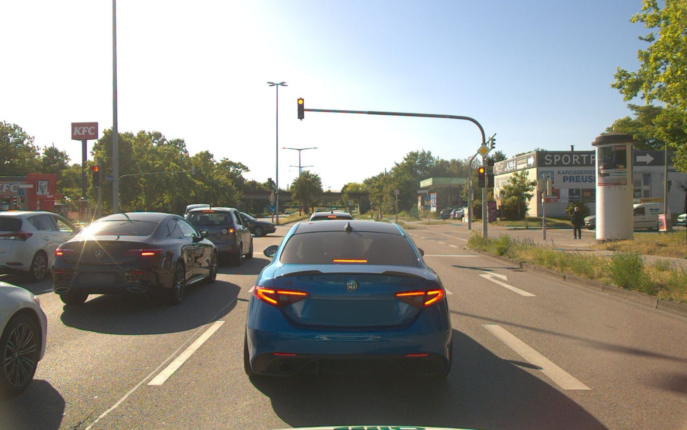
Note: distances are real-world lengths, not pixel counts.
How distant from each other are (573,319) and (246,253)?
10.8m

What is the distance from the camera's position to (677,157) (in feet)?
55.2

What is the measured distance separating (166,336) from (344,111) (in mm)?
18605

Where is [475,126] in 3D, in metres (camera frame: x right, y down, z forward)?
(5.38, -3.44, 24.62)

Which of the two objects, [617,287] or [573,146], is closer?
[617,287]

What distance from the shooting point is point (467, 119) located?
978 inches

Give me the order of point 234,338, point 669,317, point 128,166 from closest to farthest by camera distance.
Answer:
point 234,338 → point 669,317 → point 128,166

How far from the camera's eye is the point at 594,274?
12945 millimetres

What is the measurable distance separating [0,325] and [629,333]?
716 centimetres

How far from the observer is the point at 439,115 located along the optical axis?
24.8 meters

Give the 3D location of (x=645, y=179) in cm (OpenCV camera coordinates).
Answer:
(2872, -295, 5603)

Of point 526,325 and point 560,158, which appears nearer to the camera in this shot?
point 526,325

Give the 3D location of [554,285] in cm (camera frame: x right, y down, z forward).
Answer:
(456, 155, 1281)

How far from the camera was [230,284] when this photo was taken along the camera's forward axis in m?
12.1

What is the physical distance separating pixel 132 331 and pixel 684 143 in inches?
600

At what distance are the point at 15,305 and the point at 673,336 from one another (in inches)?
294

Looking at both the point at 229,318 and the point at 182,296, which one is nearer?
the point at 229,318

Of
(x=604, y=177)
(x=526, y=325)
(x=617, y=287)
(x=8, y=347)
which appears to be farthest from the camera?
(x=604, y=177)

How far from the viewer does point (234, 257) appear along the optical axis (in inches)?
627

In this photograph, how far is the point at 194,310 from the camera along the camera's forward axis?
8.89 metres

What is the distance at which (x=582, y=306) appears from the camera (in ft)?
32.3

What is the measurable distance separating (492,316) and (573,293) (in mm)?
3528

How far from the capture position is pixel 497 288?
39.3 ft
